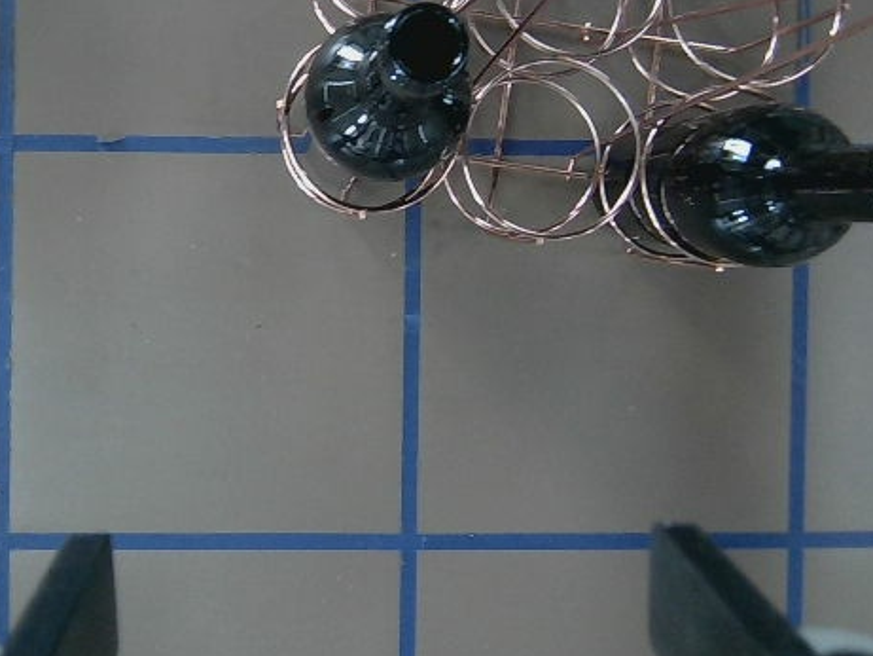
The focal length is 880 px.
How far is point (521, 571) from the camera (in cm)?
52.9
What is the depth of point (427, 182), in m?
0.496
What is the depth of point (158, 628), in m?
0.525
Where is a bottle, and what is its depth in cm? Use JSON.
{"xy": [406, 72], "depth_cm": 27.4}
